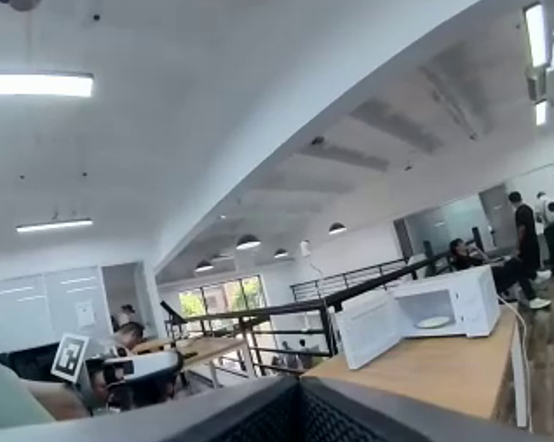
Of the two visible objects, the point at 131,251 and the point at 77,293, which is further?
the point at 131,251

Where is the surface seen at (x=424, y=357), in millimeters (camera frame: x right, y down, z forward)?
(564, 521, 833)

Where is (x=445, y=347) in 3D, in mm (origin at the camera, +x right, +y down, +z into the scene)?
(672, 499, 851)

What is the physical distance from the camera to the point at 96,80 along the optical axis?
254.3cm

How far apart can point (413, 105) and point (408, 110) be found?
0.173 meters

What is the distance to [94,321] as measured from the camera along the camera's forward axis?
14.244 ft

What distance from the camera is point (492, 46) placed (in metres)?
2.502

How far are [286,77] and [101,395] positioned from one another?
6.854 feet

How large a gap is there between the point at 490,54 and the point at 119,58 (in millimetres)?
4532

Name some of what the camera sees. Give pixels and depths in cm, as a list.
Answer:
- wooden table [443, 373]: 66.4 cm
- white microwave [427, 314]: 114.0 cm

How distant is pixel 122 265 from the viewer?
514.1 centimetres

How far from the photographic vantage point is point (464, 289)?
0.872m

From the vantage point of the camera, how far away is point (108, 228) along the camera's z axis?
5068 millimetres

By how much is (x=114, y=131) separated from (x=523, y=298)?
20.038ft

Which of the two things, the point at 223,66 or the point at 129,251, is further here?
the point at 129,251

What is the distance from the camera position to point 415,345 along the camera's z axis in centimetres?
99.0

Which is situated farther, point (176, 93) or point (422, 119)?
point (422, 119)

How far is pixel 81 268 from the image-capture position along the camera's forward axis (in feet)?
14.995
